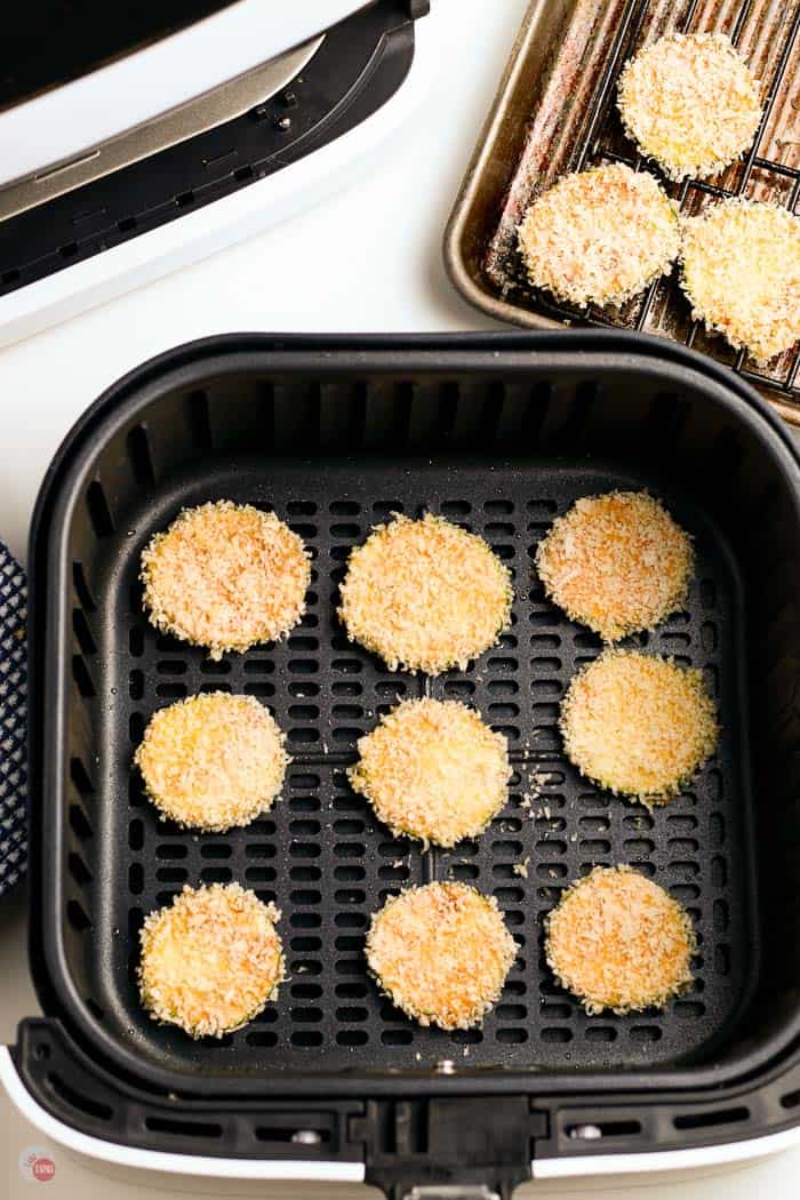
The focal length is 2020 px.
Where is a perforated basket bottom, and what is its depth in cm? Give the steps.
Location: (344, 829)
Opposite edges: (100, 694), (748, 881)
Span in the image = sqrt((748 - 100)**2 + (881 - 694)**2) = 674 px
Physical span ~ 22.9 cm
Distance from the camera = focal length * physical span / span in the image = 2020 * 22.9 / 674 = 68.6 cm
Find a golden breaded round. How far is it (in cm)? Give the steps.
Location: (425, 596)
Opposite edges: (342, 584), (510, 606)
Span in the image = sqrt((510 - 342)**2 + (606 - 584)**2) = 169 px
Physical span ~ 5.8 cm
Distance from the camera = focal length * physical span / span in the image = 2020 * 5.8 / 169 = 69.3 cm
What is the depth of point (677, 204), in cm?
73.3
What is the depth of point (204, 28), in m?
0.58
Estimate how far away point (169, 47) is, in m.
0.58
